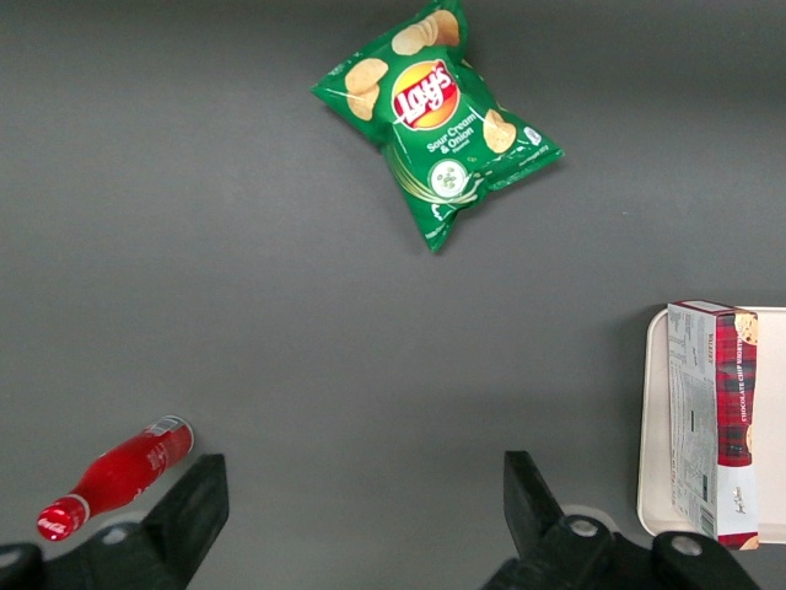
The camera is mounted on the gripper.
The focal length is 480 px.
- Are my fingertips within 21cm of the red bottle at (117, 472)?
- No.
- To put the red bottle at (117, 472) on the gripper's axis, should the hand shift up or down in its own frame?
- Down.
